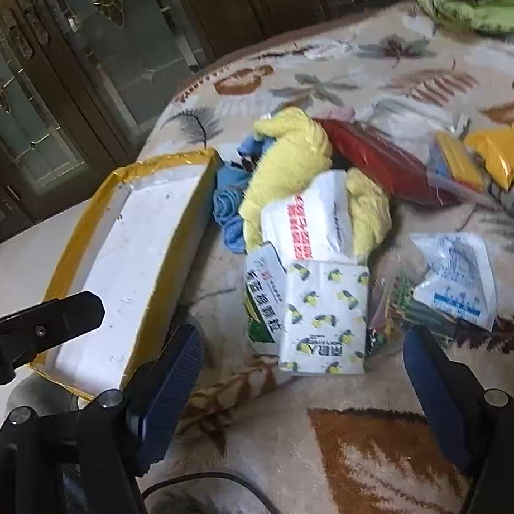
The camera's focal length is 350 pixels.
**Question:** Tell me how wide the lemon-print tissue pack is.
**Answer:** 5.1 centimeters

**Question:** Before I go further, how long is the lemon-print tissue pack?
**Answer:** 7.1 centimeters

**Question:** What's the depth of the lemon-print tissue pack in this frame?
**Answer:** 20.7 centimeters

